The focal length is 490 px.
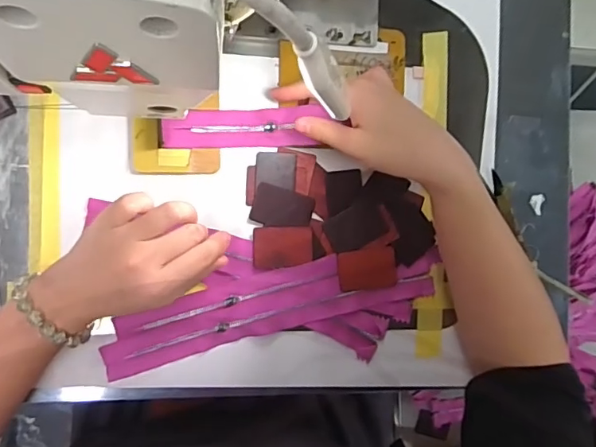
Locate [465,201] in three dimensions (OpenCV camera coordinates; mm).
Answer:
(121, -16, 367)

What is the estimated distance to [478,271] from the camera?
0.391m

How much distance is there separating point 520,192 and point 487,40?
0.482ft

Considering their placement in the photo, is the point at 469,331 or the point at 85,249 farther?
the point at 469,331

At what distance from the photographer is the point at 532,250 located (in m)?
0.471

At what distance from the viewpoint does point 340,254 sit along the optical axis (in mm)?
438

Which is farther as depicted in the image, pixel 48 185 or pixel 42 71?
pixel 48 185

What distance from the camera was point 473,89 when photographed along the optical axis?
475mm

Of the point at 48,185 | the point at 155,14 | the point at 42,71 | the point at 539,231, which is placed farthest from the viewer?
the point at 539,231

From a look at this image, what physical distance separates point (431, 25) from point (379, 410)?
440 mm

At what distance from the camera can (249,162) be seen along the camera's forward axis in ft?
1.396

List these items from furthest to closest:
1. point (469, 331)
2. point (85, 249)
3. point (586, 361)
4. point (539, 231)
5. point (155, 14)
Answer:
point (586, 361)
point (539, 231)
point (469, 331)
point (85, 249)
point (155, 14)

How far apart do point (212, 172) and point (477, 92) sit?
25.9cm

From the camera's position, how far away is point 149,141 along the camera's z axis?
400mm

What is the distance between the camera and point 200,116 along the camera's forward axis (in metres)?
0.413

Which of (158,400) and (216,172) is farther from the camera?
(158,400)

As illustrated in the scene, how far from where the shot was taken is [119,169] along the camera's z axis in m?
0.404

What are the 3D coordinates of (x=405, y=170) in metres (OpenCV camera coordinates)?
(0.079, -0.039, 0.374)

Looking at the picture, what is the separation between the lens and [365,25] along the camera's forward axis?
44.2 centimetres

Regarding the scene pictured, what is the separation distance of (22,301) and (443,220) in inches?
12.40

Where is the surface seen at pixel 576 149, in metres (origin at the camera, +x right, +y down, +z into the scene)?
(0.485, -0.130, 0.900)

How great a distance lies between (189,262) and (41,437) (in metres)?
0.409

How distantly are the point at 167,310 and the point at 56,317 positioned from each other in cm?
9.5
